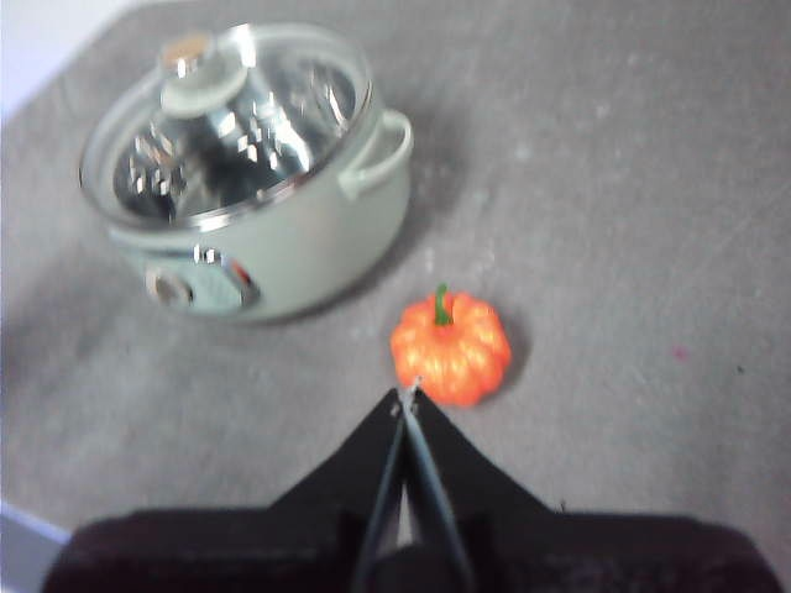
The width across the pot at <266, 266> works out to 22.4 centimetres.
The camera's distance to the pumpkin at <451, 346> comes out to 36.7 centimetres.
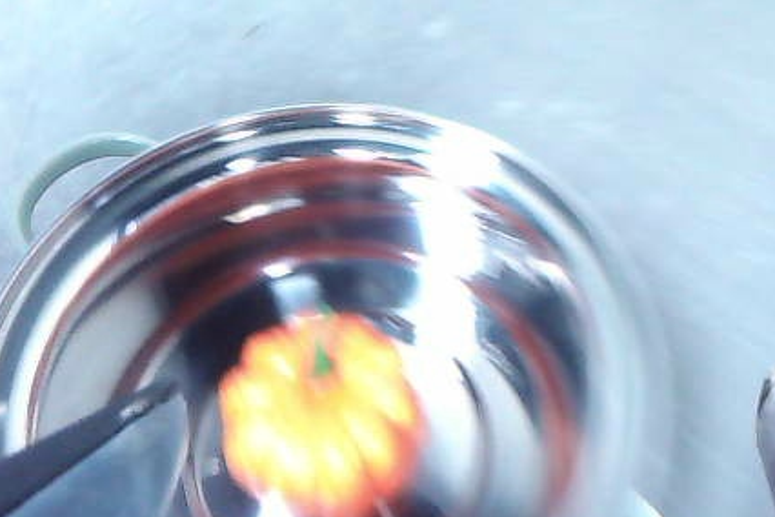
The width across the orange pumpkin at <322, 417> works out to 8.0 centimetres.
The camera's distance to the pot at <488, 264> comes out to 35.6 centimetres.
